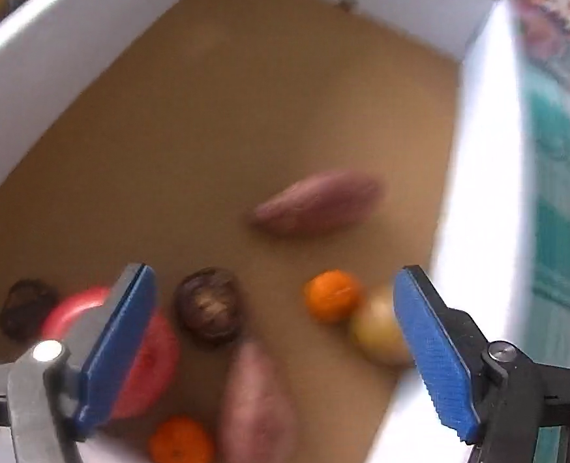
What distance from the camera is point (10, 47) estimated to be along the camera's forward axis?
0.557 feet

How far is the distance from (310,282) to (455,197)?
0.449ft

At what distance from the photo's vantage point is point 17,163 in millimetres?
232

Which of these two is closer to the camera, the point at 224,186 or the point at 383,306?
the point at 383,306

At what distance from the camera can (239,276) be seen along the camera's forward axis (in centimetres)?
24.4

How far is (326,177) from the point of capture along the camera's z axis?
247mm

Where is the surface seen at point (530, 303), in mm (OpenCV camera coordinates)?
(202, 68, 288)

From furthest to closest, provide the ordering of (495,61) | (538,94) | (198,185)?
1. (538,94)
2. (495,61)
3. (198,185)

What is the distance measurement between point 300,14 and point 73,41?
0.229m

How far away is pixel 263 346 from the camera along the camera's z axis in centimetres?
23.0

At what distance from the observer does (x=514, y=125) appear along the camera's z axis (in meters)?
0.221

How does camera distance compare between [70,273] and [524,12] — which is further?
[524,12]

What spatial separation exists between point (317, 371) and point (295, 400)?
0.022m

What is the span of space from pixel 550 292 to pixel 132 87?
38.9 centimetres

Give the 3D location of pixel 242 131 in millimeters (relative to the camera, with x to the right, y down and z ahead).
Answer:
(-31, -73, 286)

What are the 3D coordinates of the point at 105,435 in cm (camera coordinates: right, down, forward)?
(-9.5, 11.6, 18.5)

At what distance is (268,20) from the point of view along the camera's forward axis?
0.343m

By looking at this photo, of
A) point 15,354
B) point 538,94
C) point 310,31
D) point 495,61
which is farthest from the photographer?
point 538,94

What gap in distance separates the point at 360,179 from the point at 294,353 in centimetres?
11.6

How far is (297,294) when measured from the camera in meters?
0.248

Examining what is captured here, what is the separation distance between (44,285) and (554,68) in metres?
0.613

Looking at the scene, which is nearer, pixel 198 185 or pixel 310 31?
pixel 198 185

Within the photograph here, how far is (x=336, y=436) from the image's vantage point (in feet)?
0.715
